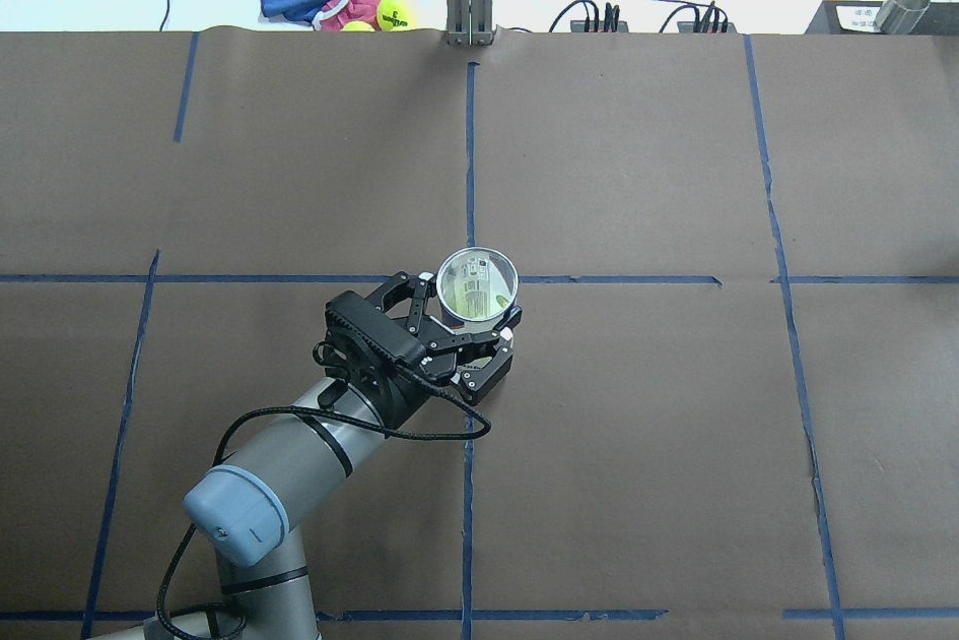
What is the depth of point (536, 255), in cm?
90.7
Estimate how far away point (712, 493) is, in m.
0.802
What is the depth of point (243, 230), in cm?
92.2
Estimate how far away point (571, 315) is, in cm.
88.4
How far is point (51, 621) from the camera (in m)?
0.748
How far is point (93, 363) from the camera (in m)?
0.853
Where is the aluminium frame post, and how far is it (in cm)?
(469, 23), 99.3 cm
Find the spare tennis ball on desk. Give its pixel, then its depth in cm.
(391, 14), 112.0 cm
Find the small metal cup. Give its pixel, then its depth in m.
(892, 19), 1.080 m
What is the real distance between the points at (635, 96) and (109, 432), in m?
0.813
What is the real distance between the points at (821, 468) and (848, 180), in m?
0.405
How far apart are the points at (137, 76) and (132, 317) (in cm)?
37.8
